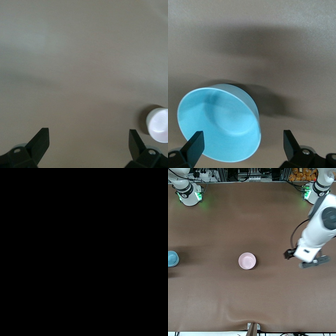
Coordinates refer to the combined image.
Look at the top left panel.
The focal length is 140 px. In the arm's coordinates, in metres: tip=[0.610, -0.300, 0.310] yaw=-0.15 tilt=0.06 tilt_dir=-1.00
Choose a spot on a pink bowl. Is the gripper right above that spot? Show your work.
Pink bowl: at (165, 125)
Where the gripper would land: (91, 92)
Gap right in the picture ~ 0.256 m
Gap up in the picture ~ -0.121 m
Picture right, in the arm's axes = (cos(yaw), sin(yaw)) = (cos(-0.15), sin(-0.15)) = (0.989, -0.149)
Picture up, in the arm's axes = (-sin(yaw), cos(yaw)) = (0.149, 0.989)
Move = gap right * picture right + gap up * picture up = 0.256 * (0.989, -0.149) + (-0.121) * (0.149, 0.989) = (0.235, -0.158) m
Target = tip + move = (0.610, -0.300) + (0.235, -0.158) = (0.845, -0.458) m
Distance to move = sqrt(0.235**2 + (-0.158)**2) = 0.283 m
Lined up (within 0.02 m)? 0.283 >= 0.02, so no
